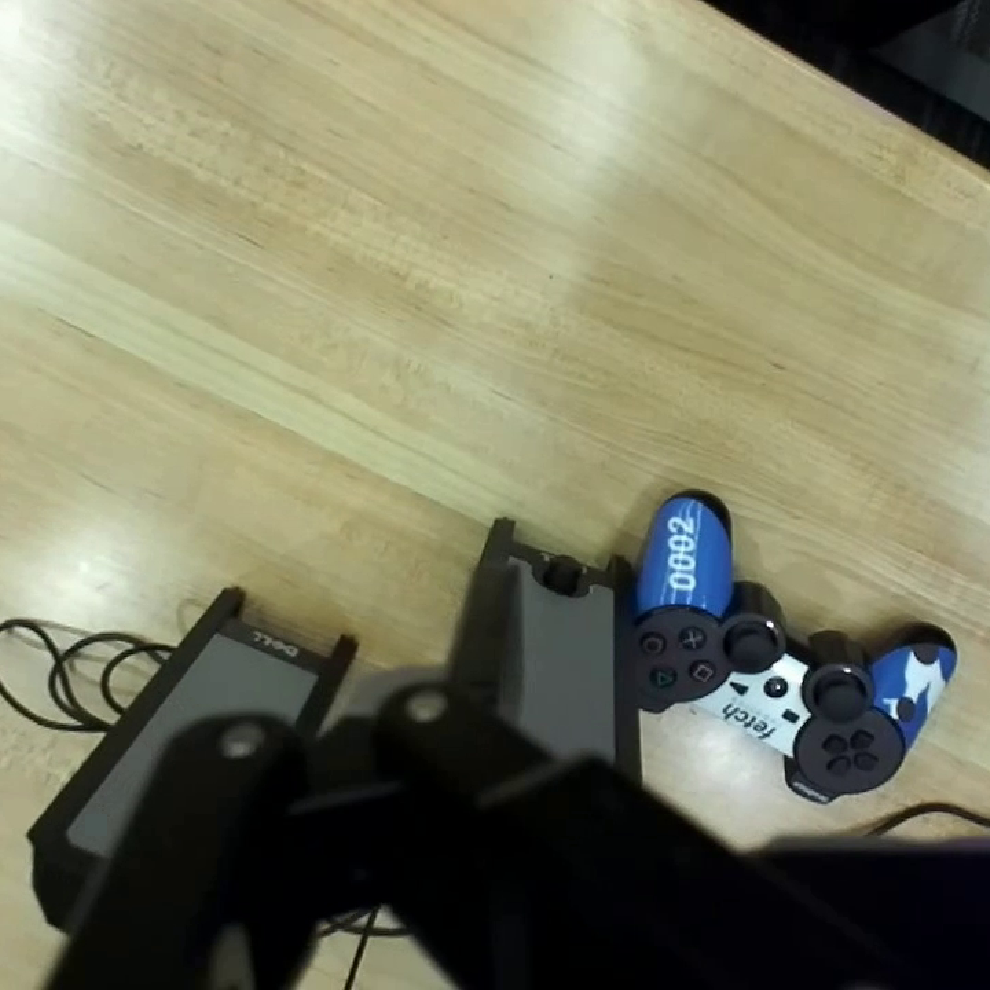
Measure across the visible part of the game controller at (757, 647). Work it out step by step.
Actual span ≈ 14.1 cm
Endpoints: (638, 578), (915, 740)
Span in the image = √((915 − 638)² + (740 − 578)²) = 321 px
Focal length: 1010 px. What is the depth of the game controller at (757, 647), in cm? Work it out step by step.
Depth = focal length × actual span / span in the image = 1010 × 14.1 / 321 = 44.4 cm
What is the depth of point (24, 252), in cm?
42.2
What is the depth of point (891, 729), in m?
0.44
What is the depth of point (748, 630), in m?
0.42
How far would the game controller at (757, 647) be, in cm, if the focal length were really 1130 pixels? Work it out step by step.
Depth = focal length × actual span / span in the image = 1130 × 14.1 / 321 = 49.6 cm
